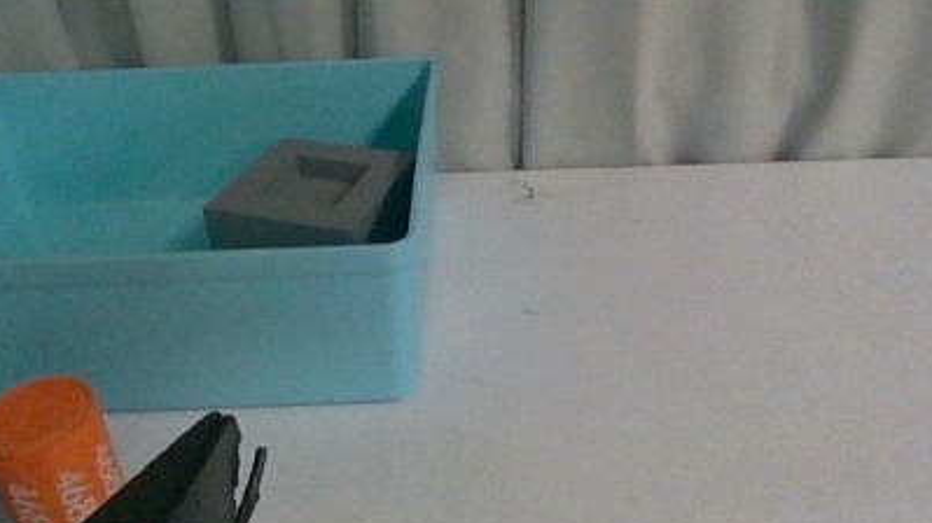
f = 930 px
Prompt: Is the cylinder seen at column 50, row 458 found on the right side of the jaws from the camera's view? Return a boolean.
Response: false

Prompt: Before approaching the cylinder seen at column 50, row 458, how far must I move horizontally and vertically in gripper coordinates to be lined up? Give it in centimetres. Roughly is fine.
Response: left by 18 and down by 19

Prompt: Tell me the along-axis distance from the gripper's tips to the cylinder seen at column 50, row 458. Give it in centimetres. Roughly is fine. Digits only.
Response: 18

